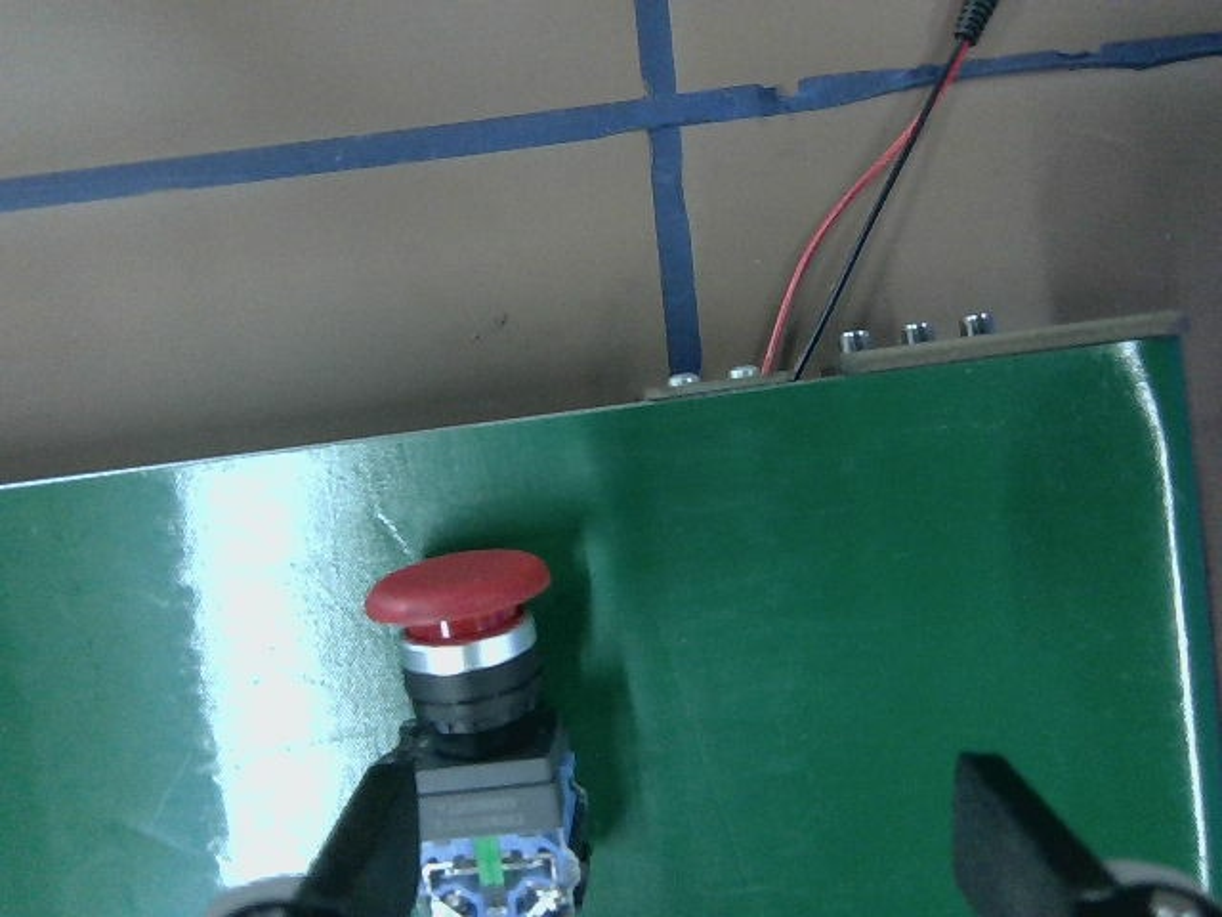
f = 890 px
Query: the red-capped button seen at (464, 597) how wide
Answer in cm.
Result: 2.1 centimetres
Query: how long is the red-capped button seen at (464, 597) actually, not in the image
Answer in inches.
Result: 1.5 inches
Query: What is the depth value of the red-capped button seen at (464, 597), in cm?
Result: 18.8 centimetres
